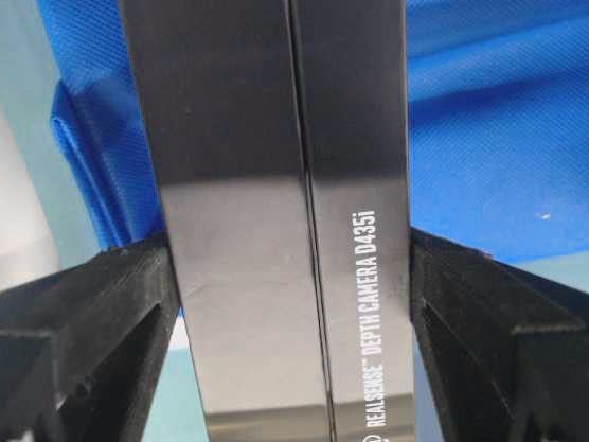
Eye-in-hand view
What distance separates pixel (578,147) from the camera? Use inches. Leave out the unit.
9.5
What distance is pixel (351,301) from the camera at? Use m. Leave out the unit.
0.156
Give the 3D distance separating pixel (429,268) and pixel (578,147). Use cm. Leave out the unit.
12.5
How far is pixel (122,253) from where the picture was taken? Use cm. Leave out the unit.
13.9
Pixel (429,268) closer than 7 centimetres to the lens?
No.
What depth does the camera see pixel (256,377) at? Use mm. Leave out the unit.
163
